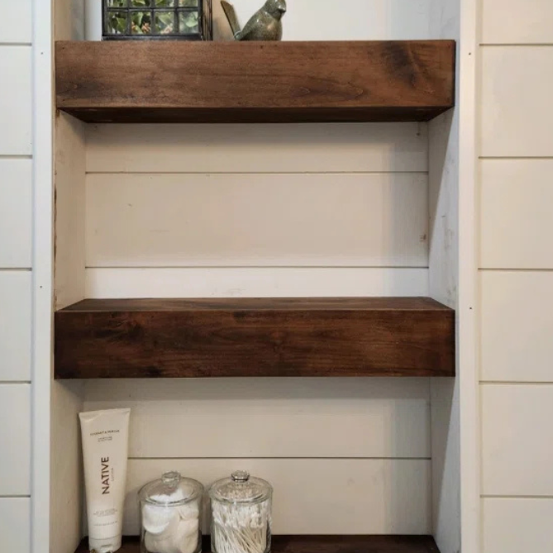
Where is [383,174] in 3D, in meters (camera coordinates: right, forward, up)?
(0.18, 1.03, 0.17)

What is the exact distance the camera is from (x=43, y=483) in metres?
0.84

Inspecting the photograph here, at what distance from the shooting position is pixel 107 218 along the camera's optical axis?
1.03 metres

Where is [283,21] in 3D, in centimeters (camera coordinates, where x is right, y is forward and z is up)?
(1, 103, 41)

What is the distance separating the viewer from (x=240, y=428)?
1.02 meters

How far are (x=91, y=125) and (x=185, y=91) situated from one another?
24cm

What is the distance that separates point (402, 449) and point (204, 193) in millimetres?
528

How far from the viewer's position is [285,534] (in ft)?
3.36

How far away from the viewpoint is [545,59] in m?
0.86

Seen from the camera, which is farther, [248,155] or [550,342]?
[248,155]

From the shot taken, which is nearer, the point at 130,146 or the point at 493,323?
the point at 493,323

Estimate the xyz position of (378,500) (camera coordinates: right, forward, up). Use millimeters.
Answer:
(166, 1021, -366)

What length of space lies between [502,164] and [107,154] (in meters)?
0.61

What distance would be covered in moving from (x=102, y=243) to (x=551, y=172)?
2.24ft

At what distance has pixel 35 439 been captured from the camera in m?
0.85

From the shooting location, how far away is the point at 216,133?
40.6 inches

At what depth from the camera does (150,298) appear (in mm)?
1023

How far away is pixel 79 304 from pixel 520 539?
71 centimetres

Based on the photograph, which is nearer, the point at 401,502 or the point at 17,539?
the point at 17,539

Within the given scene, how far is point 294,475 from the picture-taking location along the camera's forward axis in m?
1.02

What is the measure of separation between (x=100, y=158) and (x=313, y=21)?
41cm
